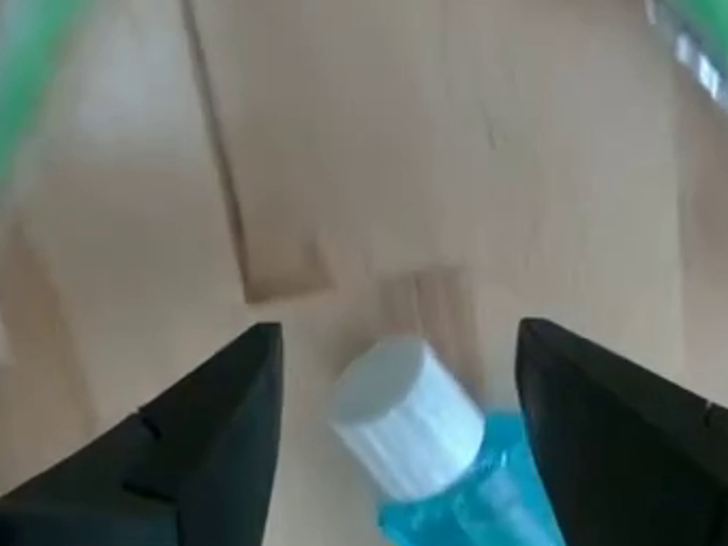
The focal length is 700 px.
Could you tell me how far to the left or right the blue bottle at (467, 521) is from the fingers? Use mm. 13 millimeters to the right to line up with the blue bottle at (467, 521).
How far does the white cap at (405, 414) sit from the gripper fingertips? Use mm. Something like 22 millimeters.
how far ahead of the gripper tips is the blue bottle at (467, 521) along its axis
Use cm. The blue bottle at (467, 521) is 1.2 centimeters ahead.
